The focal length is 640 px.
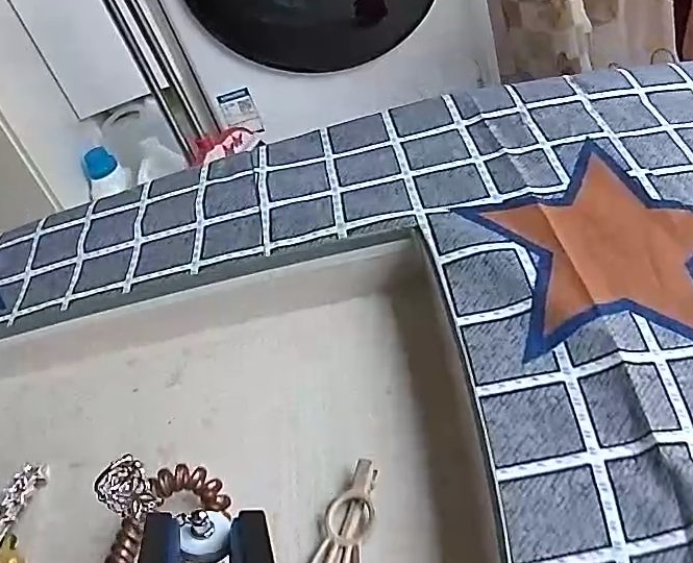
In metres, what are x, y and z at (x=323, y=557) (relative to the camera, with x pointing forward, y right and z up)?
(0.212, -0.005, -0.097)

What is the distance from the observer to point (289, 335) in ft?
0.975

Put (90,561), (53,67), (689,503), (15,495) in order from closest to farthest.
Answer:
(689,503) < (90,561) < (15,495) < (53,67)

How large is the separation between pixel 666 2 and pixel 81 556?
3.027 ft

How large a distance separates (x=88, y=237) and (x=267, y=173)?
0.417 feet

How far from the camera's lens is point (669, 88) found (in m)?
0.378

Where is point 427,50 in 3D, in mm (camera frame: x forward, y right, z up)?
(1219, 177, 458)

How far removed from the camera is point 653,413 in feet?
0.739

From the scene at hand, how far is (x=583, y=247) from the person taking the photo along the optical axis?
30.0 cm

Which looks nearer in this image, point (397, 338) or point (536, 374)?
point (536, 374)

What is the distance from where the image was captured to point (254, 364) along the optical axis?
28.9 cm

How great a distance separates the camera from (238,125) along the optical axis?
4.212 ft

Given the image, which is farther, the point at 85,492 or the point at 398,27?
the point at 398,27

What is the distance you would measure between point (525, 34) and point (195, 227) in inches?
44.11

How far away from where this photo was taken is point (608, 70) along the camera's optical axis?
39.9 centimetres

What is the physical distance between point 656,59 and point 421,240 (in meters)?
0.791

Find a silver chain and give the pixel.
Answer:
(123, 485)

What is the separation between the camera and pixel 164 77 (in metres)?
0.991
